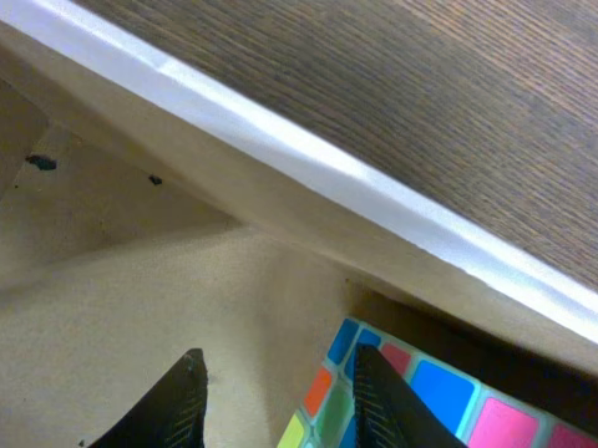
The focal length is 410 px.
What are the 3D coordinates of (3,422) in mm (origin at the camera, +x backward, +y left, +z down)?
(-123, 96, 64)

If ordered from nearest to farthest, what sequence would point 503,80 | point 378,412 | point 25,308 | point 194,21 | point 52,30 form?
point 52,30
point 378,412
point 25,308
point 194,21
point 503,80

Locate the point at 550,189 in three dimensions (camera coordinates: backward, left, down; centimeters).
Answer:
(-17.6, -10.5, -1.4)

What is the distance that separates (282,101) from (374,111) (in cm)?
3.7

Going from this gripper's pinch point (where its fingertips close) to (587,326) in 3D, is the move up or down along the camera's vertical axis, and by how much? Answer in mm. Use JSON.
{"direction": "up", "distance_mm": 20}

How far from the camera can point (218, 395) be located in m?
0.14

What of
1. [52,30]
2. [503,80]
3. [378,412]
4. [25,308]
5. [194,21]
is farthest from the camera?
[503,80]

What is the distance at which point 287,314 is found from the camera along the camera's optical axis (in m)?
0.15

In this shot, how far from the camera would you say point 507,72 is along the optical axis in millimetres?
176

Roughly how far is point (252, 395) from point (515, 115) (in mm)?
154

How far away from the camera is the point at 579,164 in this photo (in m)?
0.18

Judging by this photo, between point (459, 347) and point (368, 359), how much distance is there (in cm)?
8.0

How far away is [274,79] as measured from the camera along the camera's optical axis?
0.505 ft

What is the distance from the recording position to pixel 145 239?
136mm

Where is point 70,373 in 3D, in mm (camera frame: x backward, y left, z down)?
(-128, 76, 50)

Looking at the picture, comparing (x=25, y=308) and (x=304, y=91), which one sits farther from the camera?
(x=304, y=91)

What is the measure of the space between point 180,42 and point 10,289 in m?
0.10

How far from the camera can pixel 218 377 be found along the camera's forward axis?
14.0 cm

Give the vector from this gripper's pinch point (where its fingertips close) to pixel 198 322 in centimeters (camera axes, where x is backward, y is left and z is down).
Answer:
(-4.5, 2.8, 0.0)

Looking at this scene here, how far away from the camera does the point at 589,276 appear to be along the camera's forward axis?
177mm

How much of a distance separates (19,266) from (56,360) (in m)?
0.03

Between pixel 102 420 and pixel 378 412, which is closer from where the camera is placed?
pixel 378 412

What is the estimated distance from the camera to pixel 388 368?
8.3 centimetres

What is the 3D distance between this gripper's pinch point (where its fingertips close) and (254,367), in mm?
52

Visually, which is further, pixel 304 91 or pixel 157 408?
pixel 304 91

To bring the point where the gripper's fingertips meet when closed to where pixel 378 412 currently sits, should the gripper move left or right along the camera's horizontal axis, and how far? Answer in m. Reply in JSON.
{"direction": "right", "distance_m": 0.021}
